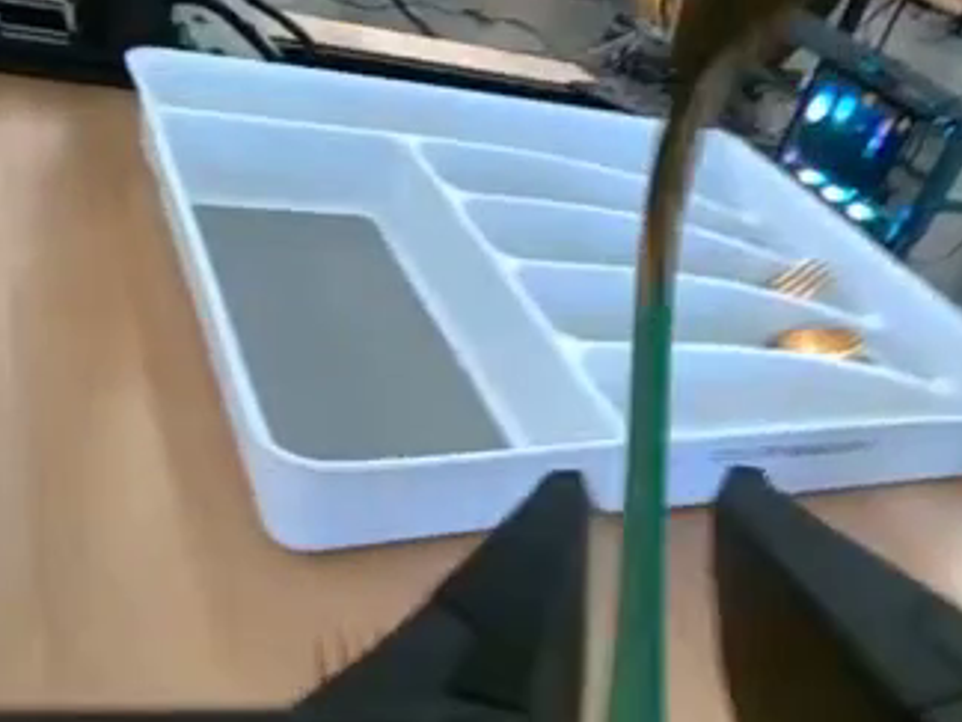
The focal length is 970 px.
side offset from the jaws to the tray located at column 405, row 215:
8 cm to the left.
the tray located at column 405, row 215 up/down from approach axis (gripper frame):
4 cm down.
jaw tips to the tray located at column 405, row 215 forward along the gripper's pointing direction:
37 cm.
